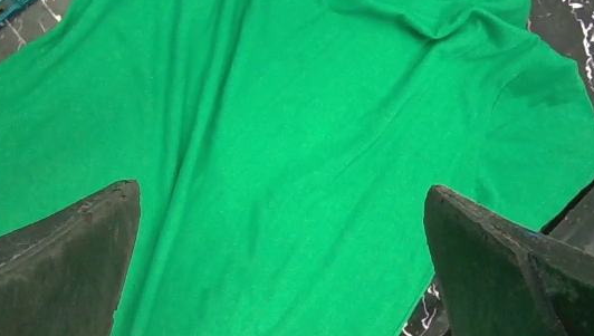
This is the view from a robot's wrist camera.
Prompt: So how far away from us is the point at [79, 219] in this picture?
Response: Roughly 10.9 cm

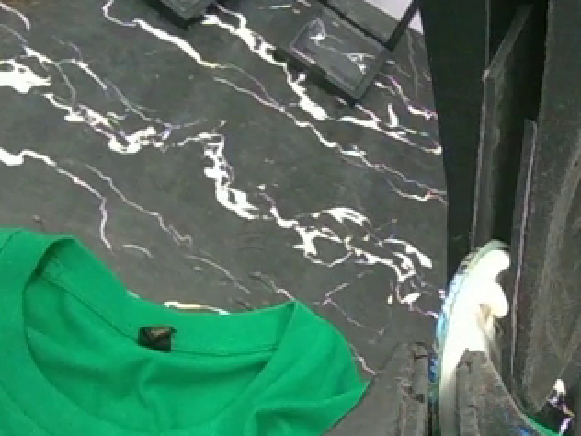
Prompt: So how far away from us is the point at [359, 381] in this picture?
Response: Roughly 46.4 cm

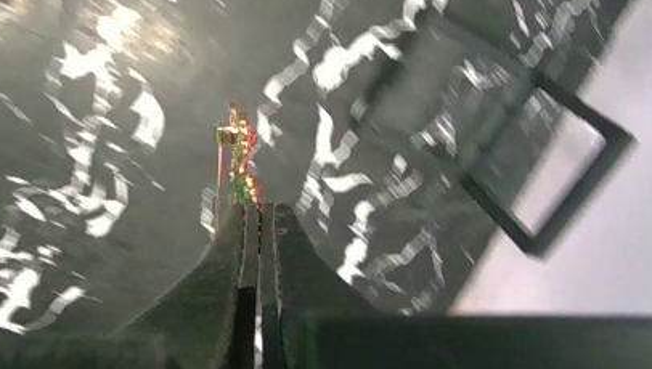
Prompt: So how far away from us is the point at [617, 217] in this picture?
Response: Roughly 38.3 cm

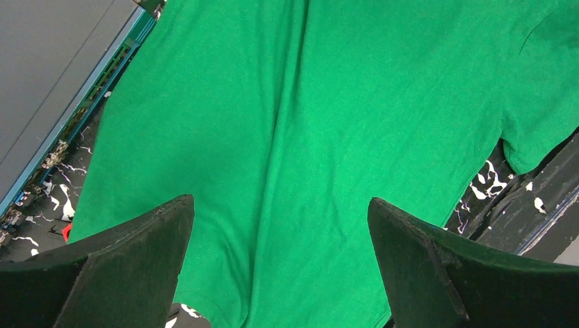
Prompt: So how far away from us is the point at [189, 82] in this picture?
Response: Roughly 27.9 cm

